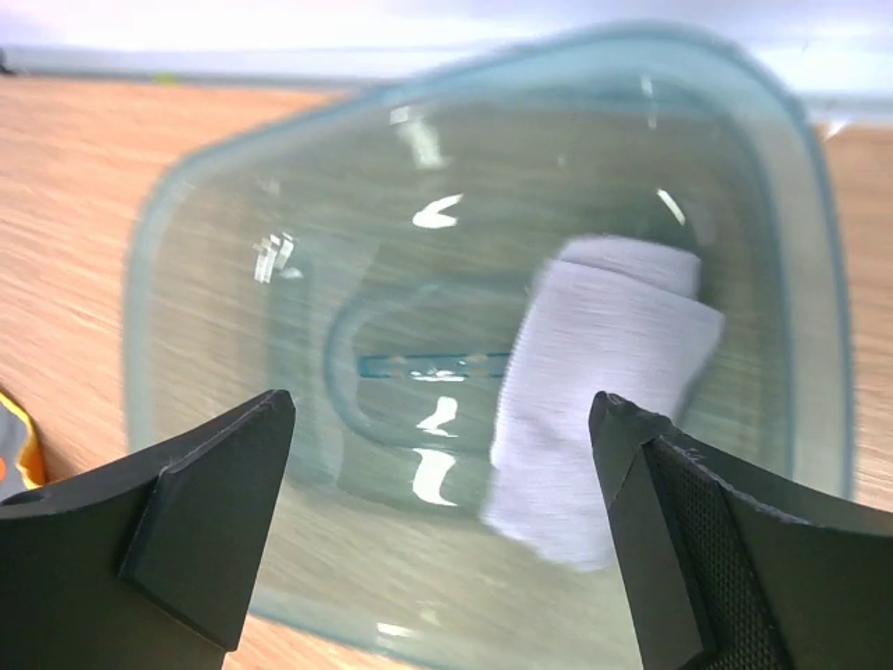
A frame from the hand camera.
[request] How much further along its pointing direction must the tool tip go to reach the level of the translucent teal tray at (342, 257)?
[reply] The translucent teal tray lies ahead of the gripper tips, along the gripper axis, by 18.5 cm.
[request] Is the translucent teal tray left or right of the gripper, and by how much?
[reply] Lining my fingers up with the translucent teal tray takes a sideways move of 6.7 cm left.
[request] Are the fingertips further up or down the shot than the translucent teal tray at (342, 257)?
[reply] The fingertips are further down in the shot.
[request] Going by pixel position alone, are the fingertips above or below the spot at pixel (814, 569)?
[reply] The fingertips appear above the spot at pixel (814, 569) in the picture.
